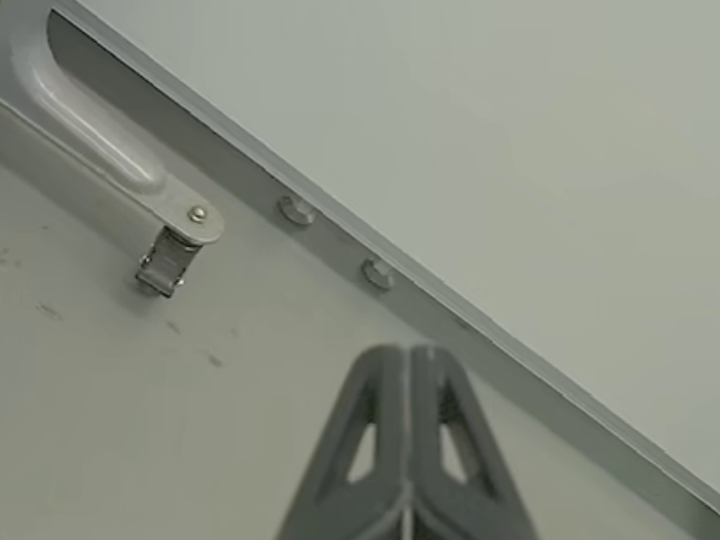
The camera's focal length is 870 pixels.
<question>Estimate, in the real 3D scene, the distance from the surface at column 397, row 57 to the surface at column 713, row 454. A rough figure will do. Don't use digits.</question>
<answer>forty-nine centimetres</answer>
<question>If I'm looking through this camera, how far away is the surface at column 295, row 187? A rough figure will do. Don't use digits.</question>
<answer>seventy-six centimetres</answer>
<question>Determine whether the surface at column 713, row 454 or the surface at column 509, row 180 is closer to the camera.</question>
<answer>the surface at column 509, row 180</answer>
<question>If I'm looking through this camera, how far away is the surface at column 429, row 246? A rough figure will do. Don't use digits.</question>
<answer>seventy-six centimetres</answer>
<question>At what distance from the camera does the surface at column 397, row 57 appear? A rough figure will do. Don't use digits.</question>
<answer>sixty-seven centimetres</answer>
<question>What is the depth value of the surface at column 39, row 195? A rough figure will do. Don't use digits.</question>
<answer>sixty-eight centimetres</answer>
